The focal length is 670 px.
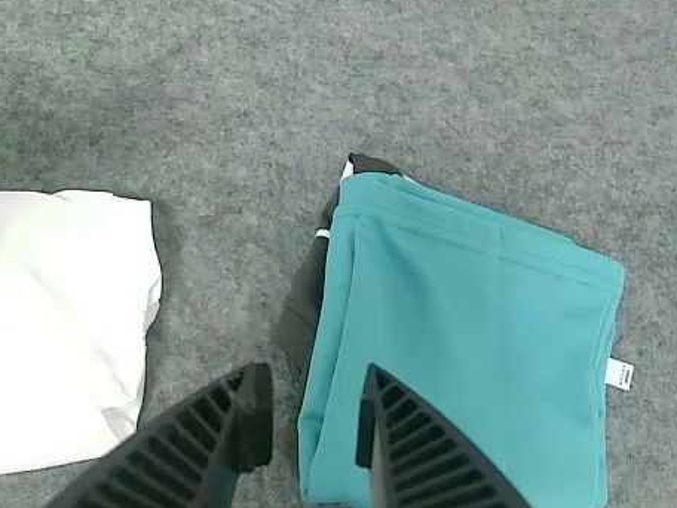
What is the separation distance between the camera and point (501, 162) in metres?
0.420

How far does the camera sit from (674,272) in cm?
42.8

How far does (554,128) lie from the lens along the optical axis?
1.438 ft

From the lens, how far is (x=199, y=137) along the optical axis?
371 mm

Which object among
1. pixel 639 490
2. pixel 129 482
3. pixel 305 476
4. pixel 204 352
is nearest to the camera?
pixel 129 482

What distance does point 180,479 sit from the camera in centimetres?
9.8

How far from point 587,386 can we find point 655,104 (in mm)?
228

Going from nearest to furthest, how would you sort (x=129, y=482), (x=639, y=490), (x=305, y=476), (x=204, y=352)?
(x=129, y=482)
(x=305, y=476)
(x=204, y=352)
(x=639, y=490)

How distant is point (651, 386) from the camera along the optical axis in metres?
0.399

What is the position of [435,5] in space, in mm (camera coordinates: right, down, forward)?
(63, -161, 443)

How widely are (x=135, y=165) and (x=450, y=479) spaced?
29.8cm

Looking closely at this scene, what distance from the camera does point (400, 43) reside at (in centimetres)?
42.7

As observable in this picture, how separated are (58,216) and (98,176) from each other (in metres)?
0.030

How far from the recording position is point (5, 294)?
320 mm

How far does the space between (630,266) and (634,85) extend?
0.132 metres

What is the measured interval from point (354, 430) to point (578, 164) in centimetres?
24.1

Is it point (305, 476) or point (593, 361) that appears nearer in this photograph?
point (305, 476)

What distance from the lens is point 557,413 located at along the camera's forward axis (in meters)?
0.331

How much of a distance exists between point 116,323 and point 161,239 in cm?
4.9

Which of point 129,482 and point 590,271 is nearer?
point 129,482

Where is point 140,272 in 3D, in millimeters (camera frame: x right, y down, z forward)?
(-102, 10, 340)

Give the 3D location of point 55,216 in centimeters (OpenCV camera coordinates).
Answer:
(-14.4, -1.9, 33.7)
